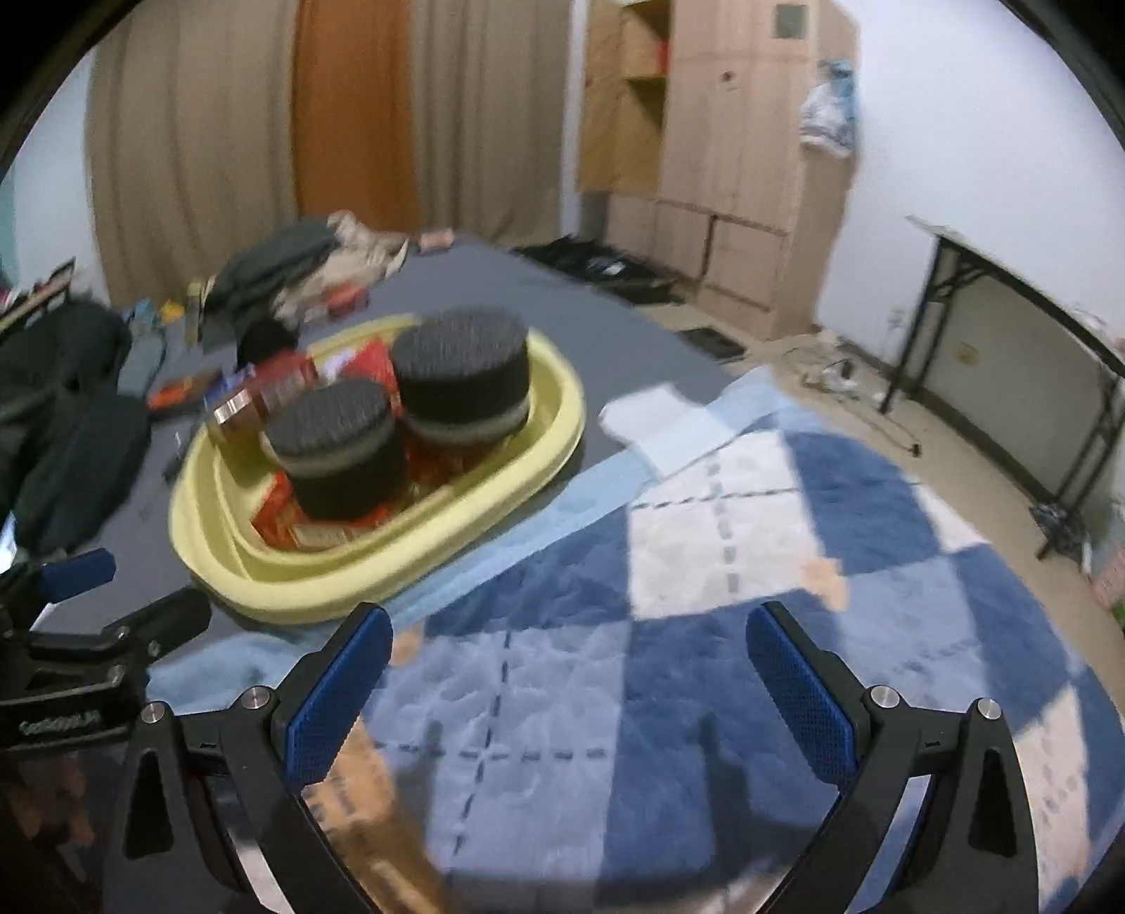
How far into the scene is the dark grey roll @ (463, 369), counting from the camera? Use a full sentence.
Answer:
The dark grey roll @ (463, 369) is at a depth of 180 mm.
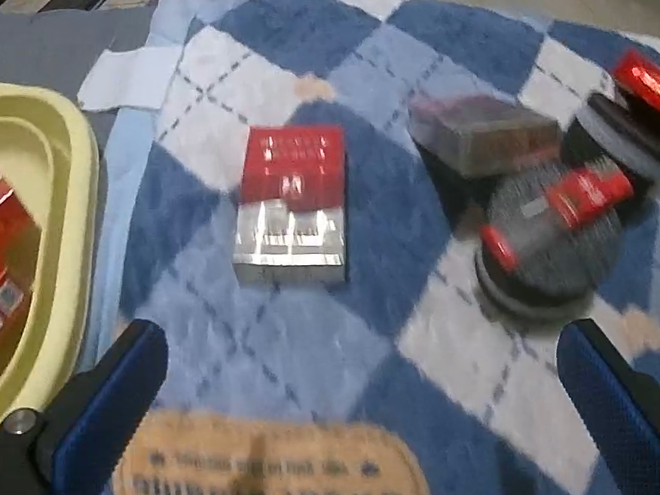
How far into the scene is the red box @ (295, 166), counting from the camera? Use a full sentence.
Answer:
The red box @ (295, 166) is at a depth of 253 mm.
